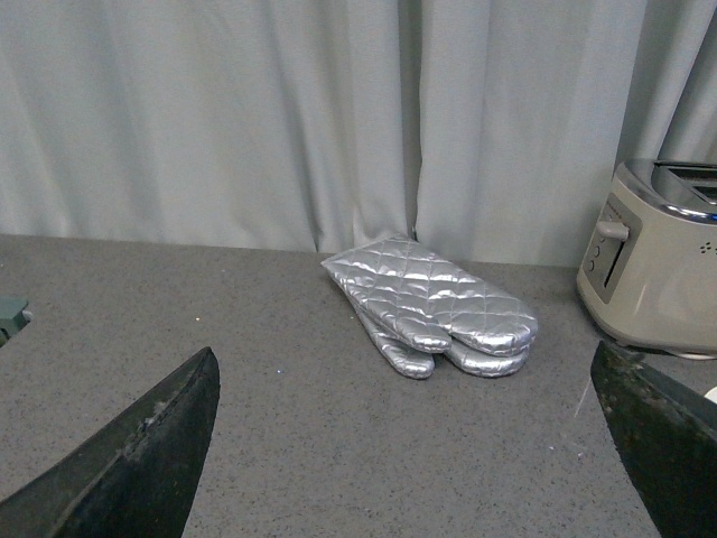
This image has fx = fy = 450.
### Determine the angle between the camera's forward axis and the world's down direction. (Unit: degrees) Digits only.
58

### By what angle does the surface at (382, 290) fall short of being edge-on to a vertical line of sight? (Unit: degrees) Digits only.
84

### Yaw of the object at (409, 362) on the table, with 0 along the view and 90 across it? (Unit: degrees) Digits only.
43

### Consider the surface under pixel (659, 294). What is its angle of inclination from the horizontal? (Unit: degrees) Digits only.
89

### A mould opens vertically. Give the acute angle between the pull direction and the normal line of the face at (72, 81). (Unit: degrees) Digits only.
90

